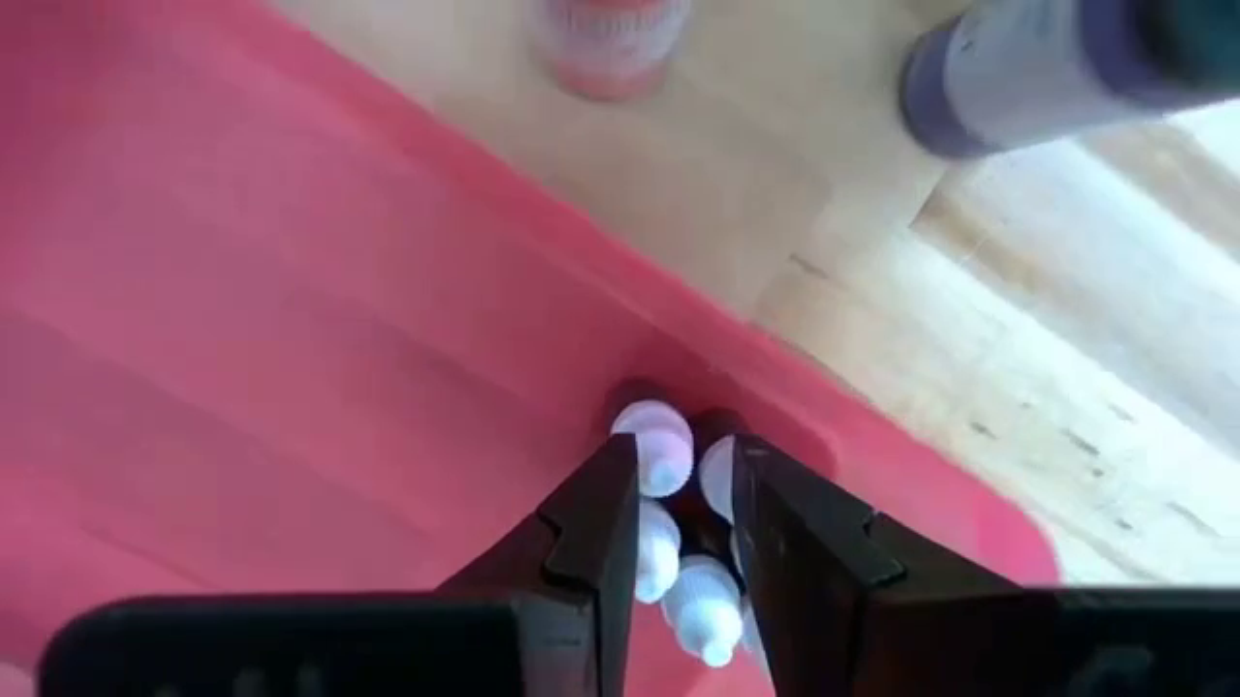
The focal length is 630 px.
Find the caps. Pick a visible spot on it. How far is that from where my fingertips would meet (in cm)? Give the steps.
Where the fingertips would meet: pixel (689, 459), depth ≈ 10.9 cm
Caps: pixel (657, 552), depth ≈ 12.7 cm
Forward = object depth − fingertip depth = 12.7 − 10.9 = 1.8 cm
Right of the fingertips ≈ -0.5 cm
Down from the fingertips ≈ 2.2 cm
Distance = √(forward² + right² + down²) = √(1.8² + (-0.5)² + 2.2²) = 2.9 cm
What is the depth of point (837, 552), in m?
0.065
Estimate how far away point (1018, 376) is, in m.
0.172
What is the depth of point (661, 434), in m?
0.126
